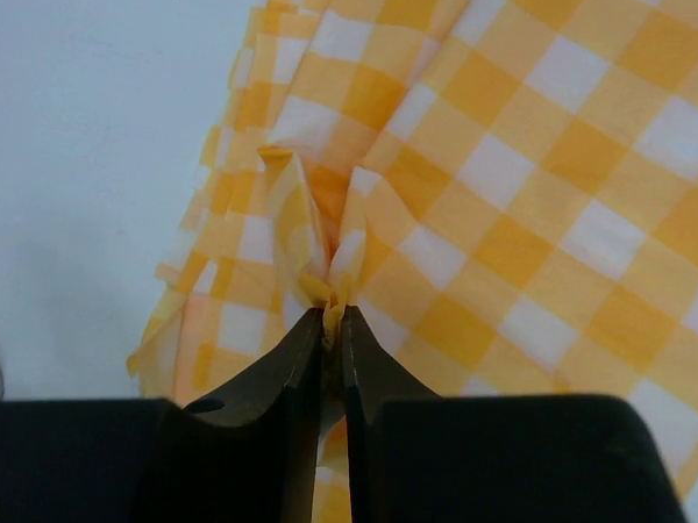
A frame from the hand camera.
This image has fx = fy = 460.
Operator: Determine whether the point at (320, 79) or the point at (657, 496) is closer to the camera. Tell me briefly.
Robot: Should be the point at (657, 496).
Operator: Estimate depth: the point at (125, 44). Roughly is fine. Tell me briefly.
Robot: 318 mm.
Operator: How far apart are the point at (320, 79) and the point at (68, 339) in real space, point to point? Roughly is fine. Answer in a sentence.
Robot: They're about 234 mm apart.
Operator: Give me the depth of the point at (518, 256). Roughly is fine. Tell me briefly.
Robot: Close to 194 mm.
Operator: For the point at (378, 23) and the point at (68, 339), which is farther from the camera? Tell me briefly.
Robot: Probably the point at (68, 339).
